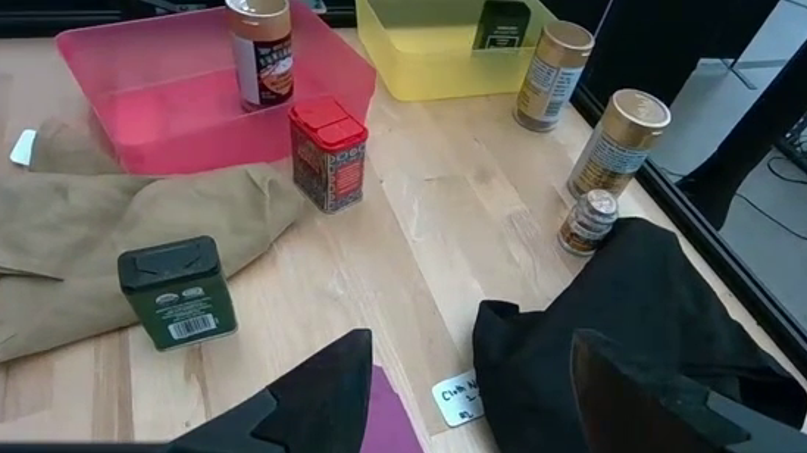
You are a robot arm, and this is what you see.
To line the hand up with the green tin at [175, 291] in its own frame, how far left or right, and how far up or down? 171 mm left, 67 mm down
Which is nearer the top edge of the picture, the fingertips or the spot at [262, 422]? the fingertips
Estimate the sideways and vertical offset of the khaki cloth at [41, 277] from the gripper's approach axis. 299 mm left, 78 mm down
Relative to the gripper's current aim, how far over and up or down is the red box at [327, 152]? 94 mm left, 4 mm up
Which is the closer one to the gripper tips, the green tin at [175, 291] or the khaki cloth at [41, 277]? the green tin
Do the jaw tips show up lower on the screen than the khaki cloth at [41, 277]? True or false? true
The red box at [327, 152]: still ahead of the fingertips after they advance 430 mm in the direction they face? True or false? false
